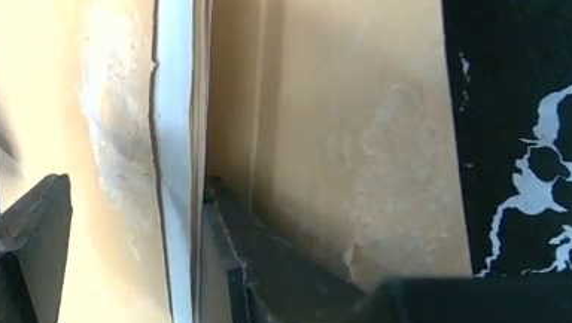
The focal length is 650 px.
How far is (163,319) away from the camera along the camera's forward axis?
0.674ft

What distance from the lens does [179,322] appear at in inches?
7.89

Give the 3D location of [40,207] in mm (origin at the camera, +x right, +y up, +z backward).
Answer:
(-45, -9, -115)

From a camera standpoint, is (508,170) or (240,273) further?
(508,170)

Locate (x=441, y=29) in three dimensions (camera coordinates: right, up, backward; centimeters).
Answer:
(2.9, 2.5, -12.8)

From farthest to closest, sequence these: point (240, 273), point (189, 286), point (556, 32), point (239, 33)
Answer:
point (189, 286) > point (239, 33) > point (556, 32) > point (240, 273)

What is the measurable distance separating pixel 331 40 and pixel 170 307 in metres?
0.105

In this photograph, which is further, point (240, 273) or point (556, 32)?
point (556, 32)

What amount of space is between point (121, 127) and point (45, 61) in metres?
0.031

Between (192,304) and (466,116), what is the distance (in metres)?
0.096

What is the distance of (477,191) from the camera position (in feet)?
0.470

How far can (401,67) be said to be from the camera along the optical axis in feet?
0.438

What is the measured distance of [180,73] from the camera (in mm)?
152

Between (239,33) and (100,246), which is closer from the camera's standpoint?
(239,33)

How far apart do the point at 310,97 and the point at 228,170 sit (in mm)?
33

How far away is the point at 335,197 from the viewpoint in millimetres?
154

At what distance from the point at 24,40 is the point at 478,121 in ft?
0.402

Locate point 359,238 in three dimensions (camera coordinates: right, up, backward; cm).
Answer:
(1.6, -1.8, -15.7)

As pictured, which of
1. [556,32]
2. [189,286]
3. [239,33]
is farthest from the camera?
[189,286]

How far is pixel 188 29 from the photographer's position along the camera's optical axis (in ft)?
0.477

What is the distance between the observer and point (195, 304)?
18.8 centimetres

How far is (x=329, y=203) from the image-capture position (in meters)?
0.156

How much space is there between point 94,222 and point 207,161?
54mm
